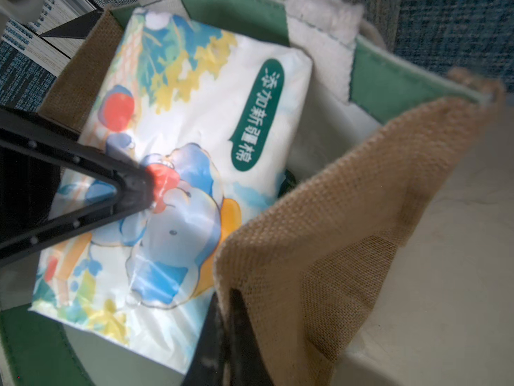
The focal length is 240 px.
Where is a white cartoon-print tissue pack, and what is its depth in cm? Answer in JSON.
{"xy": [198, 105], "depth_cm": 11.6}
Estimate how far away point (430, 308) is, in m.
0.215
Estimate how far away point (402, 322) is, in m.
0.220
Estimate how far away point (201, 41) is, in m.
0.118
